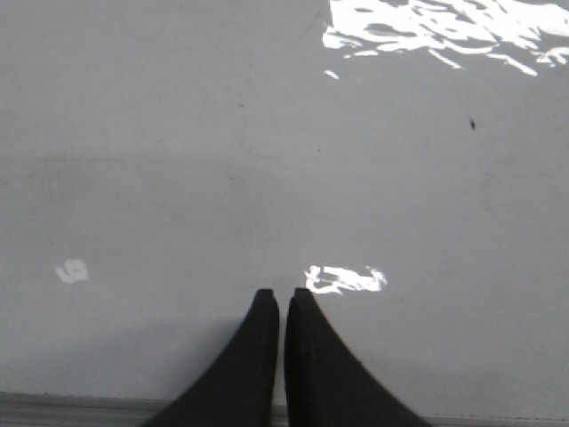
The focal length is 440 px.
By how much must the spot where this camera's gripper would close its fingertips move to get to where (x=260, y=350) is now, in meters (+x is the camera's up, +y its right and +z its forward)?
(0.004, -0.004, -0.034)

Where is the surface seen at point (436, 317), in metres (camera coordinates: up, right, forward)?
(-0.039, 0.048, 0.140)

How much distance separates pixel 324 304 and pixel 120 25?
0.114 metres

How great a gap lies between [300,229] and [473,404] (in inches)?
2.99

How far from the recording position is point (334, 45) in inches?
5.90

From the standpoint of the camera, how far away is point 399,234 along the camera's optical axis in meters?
0.143

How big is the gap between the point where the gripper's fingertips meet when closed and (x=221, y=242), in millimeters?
39

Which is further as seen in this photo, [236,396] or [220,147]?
[220,147]

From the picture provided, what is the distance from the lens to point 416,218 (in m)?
0.143

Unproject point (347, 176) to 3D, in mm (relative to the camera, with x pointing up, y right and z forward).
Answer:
(6, 21, 145)

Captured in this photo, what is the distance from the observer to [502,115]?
147mm

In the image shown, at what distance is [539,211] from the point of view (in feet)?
0.473

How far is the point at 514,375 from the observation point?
140 mm

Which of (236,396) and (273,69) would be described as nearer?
(236,396)

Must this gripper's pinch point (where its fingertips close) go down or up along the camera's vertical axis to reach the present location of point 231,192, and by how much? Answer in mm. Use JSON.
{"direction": "up", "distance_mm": 34}

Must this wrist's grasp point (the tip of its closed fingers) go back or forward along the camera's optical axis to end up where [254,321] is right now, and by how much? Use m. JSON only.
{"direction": "back", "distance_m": 0.023}

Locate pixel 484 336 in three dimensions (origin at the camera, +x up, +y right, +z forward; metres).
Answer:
(-0.045, 0.063, 0.140)

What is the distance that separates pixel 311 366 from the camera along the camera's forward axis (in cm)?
7.7

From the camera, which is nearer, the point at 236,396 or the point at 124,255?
the point at 236,396

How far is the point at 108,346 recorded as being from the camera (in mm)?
139

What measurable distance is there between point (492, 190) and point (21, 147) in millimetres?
153

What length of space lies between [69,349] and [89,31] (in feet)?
0.339

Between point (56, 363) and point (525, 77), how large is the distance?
0.584 ft

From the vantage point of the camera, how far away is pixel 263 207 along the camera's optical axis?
0.146 meters

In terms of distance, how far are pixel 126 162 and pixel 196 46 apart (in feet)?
0.149
